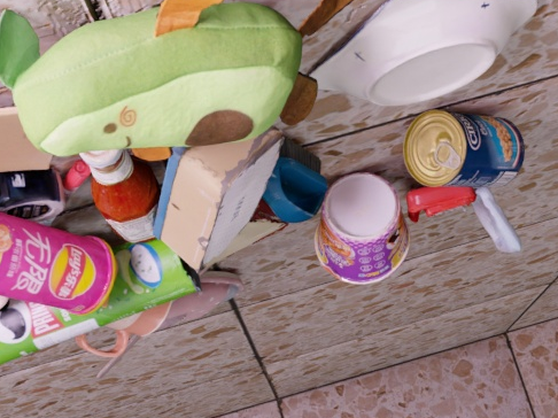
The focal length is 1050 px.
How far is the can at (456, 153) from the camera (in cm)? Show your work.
Edges: (403, 147), (525, 150)
Actual size ~ 12.3 cm
Apparent size = sqrt((525 - 403)**2 + (150 - 147)**2) = 122 px
Distance from the camera = focal length * actual size / apparent size = 1050 * 12.3 / 122 = 105.9 cm
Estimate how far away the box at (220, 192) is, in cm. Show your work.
Edges: (260, 134), (197, 272)
Actual size ~ 12.9 cm
Apparent size = sqrt((260 - 197)**2 + (272 - 134)**2) = 152 px
Distance from the camera = focal length * actual size / apparent size = 1050 * 12.9 / 152 = 89.1 cm
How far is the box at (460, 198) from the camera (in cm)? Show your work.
Edges: (406, 200), (519, 240)
Actual size ~ 13.7 cm
Apparent size = sqrt((519 - 406)**2 + (240 - 200)**2) = 120 px
Distance from the camera = focal length * actual size / apparent size = 1050 * 13.7 / 120 = 119.9 cm
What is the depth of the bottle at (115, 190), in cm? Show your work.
Edges: (112, 149), (141, 241)
Actual size ~ 8.2 cm
Apparent size = sqrt((141 - 112)**2 + (241 - 149)**2) = 96 px
Distance from the camera = focal length * actual size / apparent size = 1050 * 8.2 / 96 = 89.7 cm
